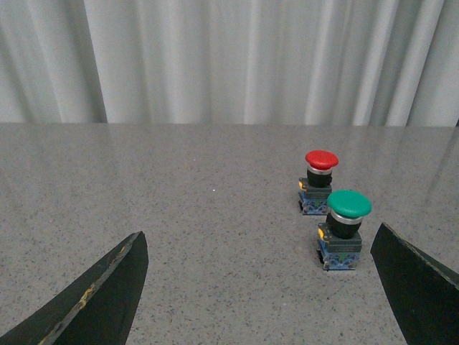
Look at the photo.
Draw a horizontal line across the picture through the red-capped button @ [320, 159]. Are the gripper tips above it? No.
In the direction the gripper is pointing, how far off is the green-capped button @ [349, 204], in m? 0.134 m.
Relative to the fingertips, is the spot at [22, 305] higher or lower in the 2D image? Lower.
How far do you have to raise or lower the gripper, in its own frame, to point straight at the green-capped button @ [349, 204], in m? 0.082 m down.
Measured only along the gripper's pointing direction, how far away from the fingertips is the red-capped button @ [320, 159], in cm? 22.5 cm.
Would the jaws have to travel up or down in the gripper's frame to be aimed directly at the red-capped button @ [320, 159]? Down.
